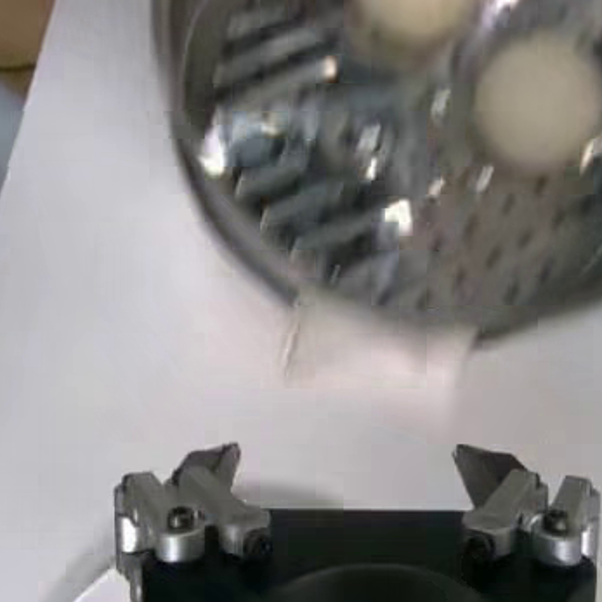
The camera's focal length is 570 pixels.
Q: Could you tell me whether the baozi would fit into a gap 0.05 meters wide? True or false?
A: False.
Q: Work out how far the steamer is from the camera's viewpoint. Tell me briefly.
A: 0.327 meters or so.
